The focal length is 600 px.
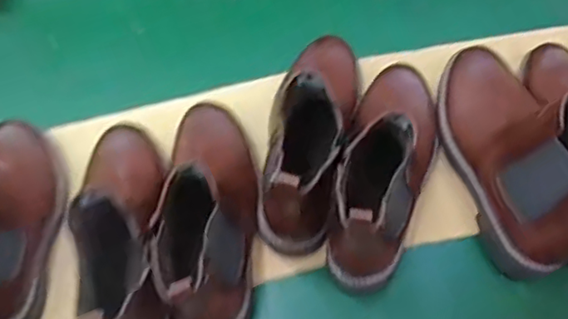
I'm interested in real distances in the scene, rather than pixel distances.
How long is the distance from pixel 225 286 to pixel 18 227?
0.220 metres

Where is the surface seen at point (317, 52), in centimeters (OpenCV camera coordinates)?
(4.0, -12.3, 70.9)

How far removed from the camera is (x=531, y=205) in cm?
55.7

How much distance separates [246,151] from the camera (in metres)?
0.665

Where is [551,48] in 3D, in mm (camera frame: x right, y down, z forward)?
(315, -129, 705)

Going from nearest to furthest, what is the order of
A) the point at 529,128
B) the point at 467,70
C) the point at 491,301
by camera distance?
the point at 529,128, the point at 491,301, the point at 467,70

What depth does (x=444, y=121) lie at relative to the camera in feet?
2.228

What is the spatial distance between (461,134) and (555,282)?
7.39 inches

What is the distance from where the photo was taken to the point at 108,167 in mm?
654

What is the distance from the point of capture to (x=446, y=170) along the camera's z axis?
2.224ft

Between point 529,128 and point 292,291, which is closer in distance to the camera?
point 529,128

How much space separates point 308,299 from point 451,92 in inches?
11.31

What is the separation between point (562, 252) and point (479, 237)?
10.8cm

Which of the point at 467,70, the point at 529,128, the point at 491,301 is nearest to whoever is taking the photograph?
the point at 529,128

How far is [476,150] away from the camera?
0.637 metres

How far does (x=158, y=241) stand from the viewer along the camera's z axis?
0.501m

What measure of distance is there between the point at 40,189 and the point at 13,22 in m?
0.299

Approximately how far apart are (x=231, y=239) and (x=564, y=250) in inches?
12.26

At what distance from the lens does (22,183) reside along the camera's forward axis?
0.632m

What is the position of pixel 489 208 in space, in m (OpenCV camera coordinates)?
(0.213, 0.051, 0.610)

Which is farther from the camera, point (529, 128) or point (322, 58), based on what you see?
point (322, 58)

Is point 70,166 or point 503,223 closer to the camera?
point 503,223

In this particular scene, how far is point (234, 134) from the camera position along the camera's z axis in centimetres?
66.8
